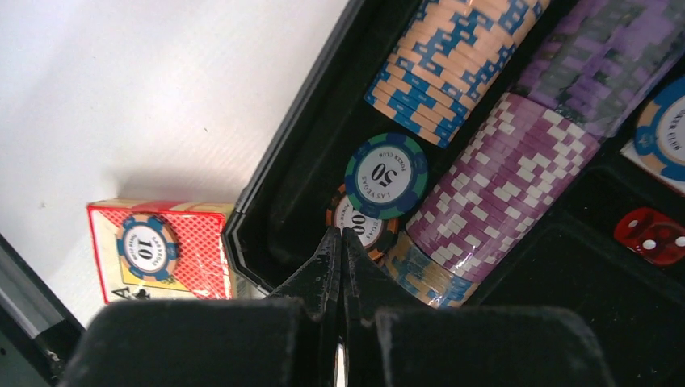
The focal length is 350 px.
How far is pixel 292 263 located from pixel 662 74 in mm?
153

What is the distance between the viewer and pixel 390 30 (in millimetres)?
132

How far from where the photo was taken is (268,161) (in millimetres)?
139

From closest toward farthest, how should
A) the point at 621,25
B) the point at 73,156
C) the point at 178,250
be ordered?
the point at 621,25 < the point at 178,250 < the point at 73,156

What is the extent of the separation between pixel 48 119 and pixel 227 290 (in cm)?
16.4

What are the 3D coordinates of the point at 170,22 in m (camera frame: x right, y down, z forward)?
(-0.095, -0.093, 0.188)

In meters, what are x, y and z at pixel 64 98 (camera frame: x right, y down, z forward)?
(-0.175, -0.059, 0.215)

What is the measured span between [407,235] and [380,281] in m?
0.061

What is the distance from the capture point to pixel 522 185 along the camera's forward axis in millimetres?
122

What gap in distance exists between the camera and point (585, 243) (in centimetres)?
14.7

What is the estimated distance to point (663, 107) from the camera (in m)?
0.120

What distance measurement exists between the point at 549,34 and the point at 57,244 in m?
0.315

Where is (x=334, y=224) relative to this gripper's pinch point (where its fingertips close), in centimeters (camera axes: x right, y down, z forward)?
(-0.4, -0.2, 2.4)

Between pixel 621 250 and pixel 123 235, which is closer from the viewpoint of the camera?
pixel 621 250

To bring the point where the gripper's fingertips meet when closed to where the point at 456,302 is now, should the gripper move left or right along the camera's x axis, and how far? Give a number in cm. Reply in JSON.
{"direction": "right", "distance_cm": 4.7}

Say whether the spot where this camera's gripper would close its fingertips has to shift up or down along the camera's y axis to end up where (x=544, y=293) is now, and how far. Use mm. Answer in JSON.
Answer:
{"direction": "down", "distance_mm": 30}

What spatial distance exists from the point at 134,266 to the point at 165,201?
41 millimetres

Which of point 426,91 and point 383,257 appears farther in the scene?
point 383,257

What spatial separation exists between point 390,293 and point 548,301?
122mm

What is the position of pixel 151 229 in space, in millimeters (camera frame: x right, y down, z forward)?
(-107, 20, 192)

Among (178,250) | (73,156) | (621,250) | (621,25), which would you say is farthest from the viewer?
(73,156)

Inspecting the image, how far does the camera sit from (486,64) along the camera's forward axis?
120 mm

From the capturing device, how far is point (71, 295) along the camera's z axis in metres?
0.251

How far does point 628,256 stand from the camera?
14.5cm

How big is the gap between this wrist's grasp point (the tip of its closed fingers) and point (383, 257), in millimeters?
23

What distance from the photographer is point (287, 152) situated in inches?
5.62

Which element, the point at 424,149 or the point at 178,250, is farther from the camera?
the point at 178,250
